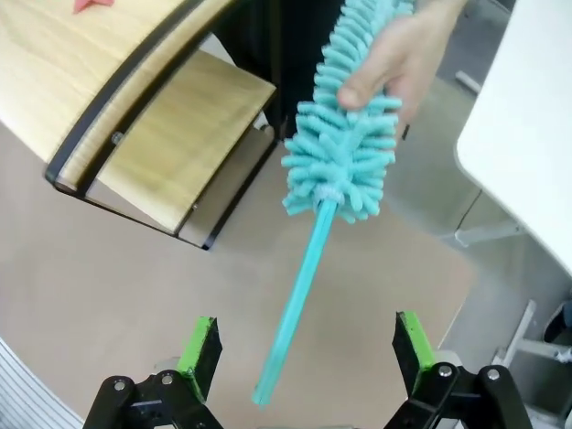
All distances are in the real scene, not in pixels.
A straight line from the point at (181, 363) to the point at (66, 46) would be 0.21 m long.
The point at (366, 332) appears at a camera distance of 0.47 m.
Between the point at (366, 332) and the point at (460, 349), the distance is 1.14 m.
